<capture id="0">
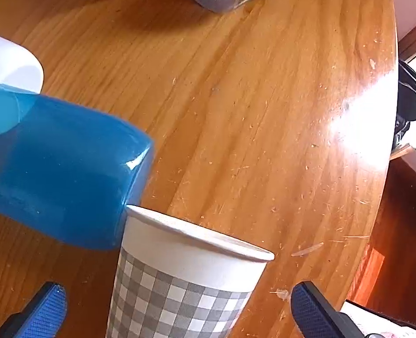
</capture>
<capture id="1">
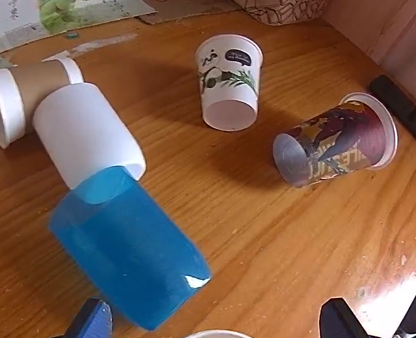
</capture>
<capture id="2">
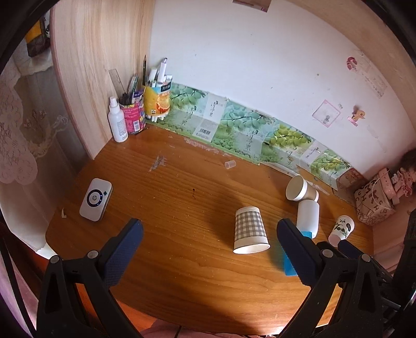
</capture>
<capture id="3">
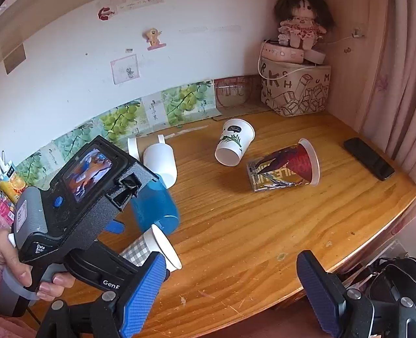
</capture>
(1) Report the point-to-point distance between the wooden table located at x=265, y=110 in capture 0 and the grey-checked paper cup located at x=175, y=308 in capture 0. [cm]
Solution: 14.6 centimeters.
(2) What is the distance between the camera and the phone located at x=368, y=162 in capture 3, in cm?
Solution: 37.0 centimeters.
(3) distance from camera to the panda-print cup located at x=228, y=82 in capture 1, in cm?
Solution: 31.8 centimeters.
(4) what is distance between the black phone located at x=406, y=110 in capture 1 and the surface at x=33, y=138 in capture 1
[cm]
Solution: 54.1 centimeters.
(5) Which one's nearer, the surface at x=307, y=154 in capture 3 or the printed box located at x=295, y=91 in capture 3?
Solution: The surface at x=307, y=154 in capture 3.
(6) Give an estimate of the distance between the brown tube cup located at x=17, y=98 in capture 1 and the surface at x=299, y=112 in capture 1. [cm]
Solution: 31.6 centimeters.
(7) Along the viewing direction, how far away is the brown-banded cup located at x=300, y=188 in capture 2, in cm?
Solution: 35.6 centimeters.
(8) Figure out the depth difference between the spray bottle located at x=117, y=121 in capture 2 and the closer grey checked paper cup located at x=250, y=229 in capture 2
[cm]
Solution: 5.9 centimeters.
